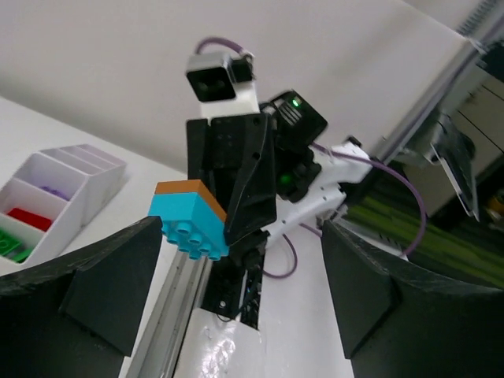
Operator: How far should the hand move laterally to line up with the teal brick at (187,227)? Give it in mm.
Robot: left 32 millimetres
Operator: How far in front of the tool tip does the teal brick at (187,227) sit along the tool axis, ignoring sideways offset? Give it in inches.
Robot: 0.7 inches
